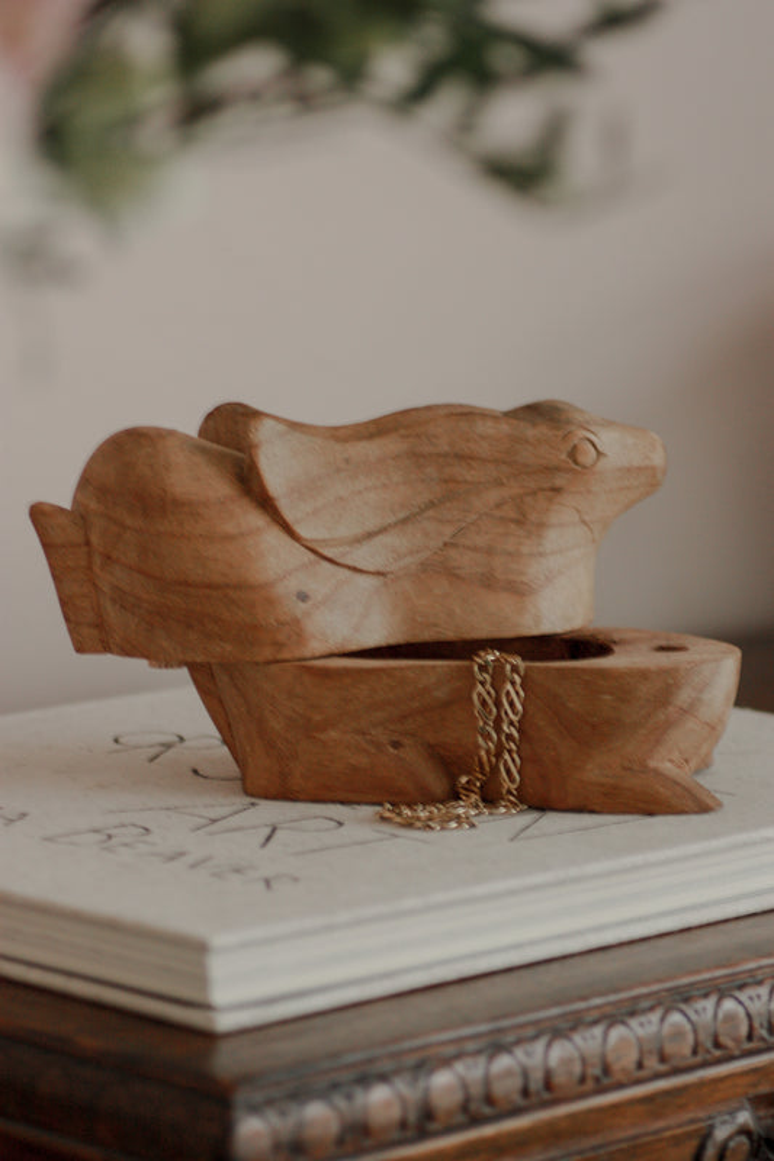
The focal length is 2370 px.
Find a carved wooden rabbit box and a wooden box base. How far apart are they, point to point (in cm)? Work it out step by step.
Carved wooden rabbit box: at (398, 605), depth ≈ 57.8 cm
Wooden box base: at (429, 720), depth ≈ 57.1 cm
Offset in the image plane ≈ 2.9 cm
Depth offset = 57.8 − 57.1 = 0.7 cm
Distance = √(offset in the image plane² + depth offset²) = √(2.9² + 0.7²) = 3.0 cm
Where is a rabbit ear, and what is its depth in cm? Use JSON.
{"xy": [373, 479], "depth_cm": 57.9}
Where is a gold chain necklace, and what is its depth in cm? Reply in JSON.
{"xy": [484, 752], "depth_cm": 56.9}
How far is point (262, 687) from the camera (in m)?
0.572
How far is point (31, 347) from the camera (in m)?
0.766
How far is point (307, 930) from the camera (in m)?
0.477
